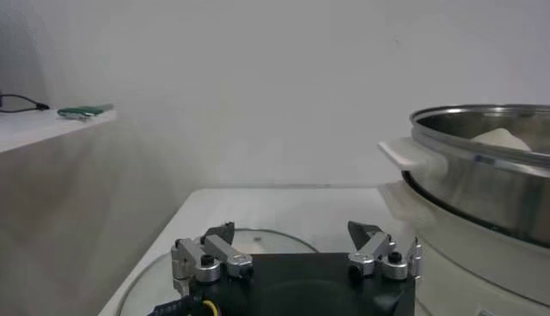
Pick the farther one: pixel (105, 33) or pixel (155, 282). Pixel (105, 33) is further away.
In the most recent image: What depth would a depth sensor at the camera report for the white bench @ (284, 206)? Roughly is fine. That's 0.59 m.
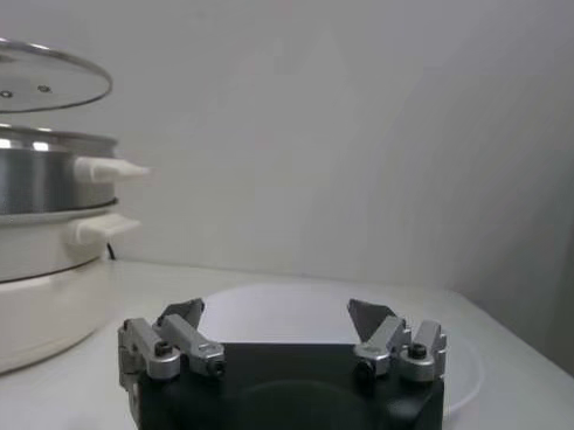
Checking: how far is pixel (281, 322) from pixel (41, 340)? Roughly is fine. The distance is about 0.27 m.
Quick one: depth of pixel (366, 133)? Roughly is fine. It's about 0.71 m away.
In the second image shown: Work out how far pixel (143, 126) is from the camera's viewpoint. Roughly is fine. Approximately 0.69 m.
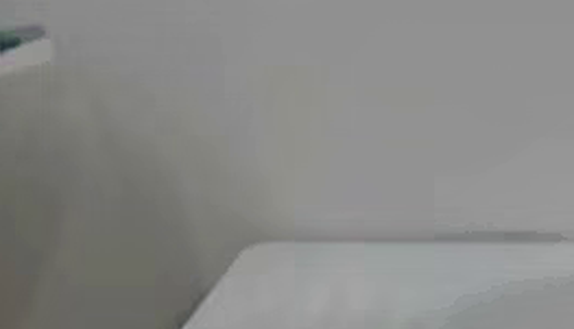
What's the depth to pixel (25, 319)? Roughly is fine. Close to 0.81 m.
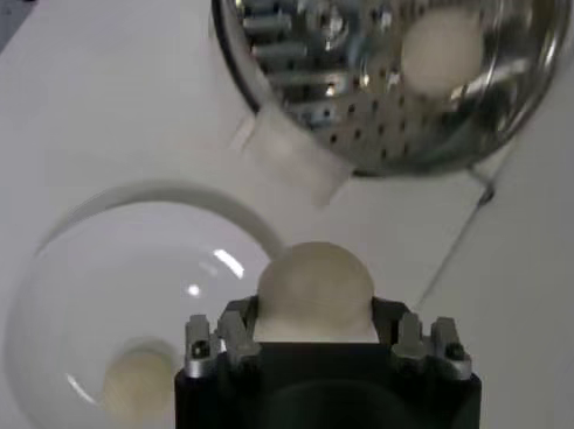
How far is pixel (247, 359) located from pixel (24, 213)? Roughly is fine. Just about 0.39 m.
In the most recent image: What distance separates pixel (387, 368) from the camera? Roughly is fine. It's roughly 0.15 m from the lens.
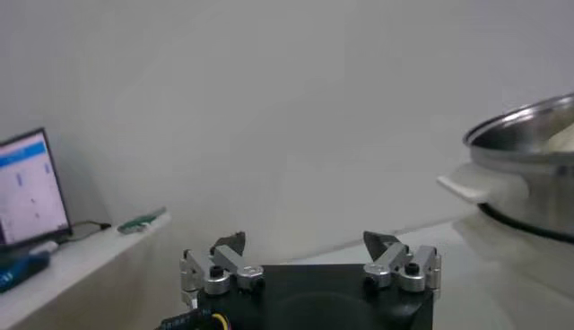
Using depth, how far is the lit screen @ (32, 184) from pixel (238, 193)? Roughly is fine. About 0.46 m, straight-line.
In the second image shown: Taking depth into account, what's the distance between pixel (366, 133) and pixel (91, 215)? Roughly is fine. Roughly 0.50 m.
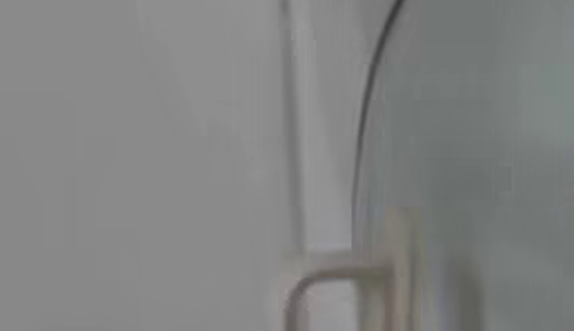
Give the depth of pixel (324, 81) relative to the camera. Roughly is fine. 0.48 m.
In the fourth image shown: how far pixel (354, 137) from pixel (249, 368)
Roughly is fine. About 0.26 m apart.
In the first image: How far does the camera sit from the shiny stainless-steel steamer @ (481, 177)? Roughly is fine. Around 0.24 m.
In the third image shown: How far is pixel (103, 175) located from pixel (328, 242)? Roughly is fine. I get 0.23 m.
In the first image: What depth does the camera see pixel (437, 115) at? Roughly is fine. That's 0.40 m.
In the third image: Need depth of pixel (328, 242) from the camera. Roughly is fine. Close to 0.68 m.
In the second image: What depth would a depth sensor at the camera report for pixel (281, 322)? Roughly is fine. Around 0.50 m.
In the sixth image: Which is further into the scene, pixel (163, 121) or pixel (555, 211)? Pixel (163, 121) is more distant.
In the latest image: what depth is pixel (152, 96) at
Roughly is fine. It's roughly 0.56 m from the lens.
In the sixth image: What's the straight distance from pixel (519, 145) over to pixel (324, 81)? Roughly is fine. ~0.25 m
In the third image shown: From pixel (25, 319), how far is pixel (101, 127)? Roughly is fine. It comes to 0.24 m.
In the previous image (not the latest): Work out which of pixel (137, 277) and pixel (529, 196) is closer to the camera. That's pixel (529, 196).
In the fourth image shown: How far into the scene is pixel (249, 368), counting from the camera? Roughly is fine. Close to 0.14 m.
